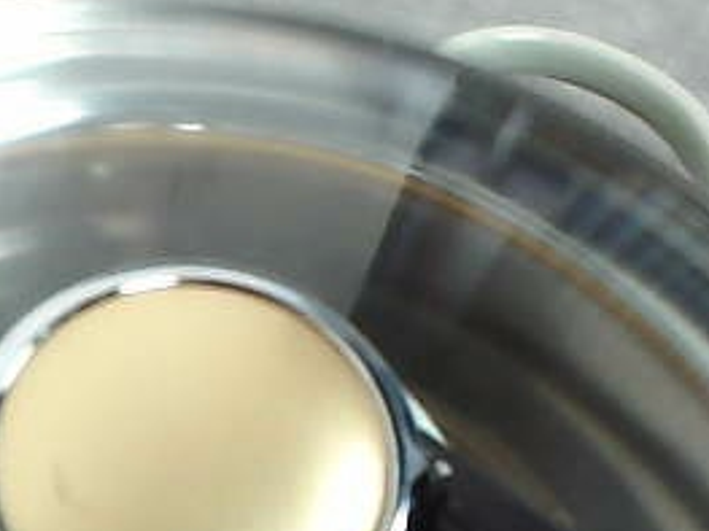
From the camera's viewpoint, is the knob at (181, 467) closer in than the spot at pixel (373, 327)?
Yes.
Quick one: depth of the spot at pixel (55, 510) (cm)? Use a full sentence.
Looking through the camera, the spot at pixel (55, 510) is about 10.4 cm away.
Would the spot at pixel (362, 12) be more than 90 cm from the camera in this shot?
No.
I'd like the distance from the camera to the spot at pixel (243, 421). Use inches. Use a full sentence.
The spot at pixel (243, 421) appears at a camera distance of 4.4 in.
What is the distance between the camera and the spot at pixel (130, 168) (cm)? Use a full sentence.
Looking through the camera, the spot at pixel (130, 168) is about 22.7 cm away.
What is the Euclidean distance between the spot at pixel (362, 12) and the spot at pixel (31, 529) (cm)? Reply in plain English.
Straight-line distance, the spot at pixel (362, 12) to the spot at pixel (31, 529): 34.6 cm.
